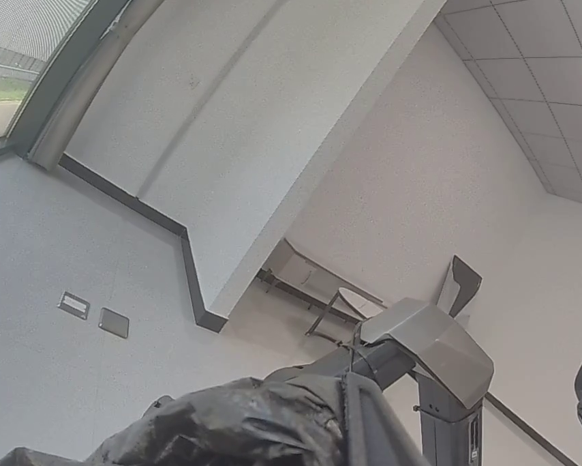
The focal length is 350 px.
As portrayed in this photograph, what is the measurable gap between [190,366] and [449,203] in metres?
3.206

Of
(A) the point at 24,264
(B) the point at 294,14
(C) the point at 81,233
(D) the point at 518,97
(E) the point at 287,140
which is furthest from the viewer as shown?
(D) the point at 518,97

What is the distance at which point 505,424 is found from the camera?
11.268 feet

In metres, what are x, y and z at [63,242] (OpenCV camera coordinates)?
(-1.079, 0.063, 1.536)

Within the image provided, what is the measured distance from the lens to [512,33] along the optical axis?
230.4cm

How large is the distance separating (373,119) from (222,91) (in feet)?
4.554

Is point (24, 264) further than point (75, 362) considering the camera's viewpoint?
Yes

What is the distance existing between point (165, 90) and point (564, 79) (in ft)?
10.656

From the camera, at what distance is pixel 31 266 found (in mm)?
1219

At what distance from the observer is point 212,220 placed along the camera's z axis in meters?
2.349

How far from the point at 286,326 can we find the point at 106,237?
4.337 feet

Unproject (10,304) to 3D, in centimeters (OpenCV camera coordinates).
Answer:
(-90.8, 24.7, 98.0)

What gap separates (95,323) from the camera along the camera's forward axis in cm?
122.4

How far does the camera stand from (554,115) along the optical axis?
2774mm

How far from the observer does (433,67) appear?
3.092m

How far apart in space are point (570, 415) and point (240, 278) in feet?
12.422

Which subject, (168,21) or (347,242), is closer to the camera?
(168,21)

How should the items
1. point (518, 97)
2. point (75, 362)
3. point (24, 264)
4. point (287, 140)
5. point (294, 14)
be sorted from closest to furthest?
1. point (75, 362)
2. point (24, 264)
3. point (287, 140)
4. point (294, 14)
5. point (518, 97)

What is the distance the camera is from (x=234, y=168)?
8.380 ft

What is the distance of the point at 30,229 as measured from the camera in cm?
140.7

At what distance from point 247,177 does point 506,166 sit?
10.843 ft

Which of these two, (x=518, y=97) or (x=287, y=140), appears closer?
(x=287, y=140)

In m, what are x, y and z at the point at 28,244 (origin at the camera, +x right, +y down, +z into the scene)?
(-1.104, 0.070, 1.313)
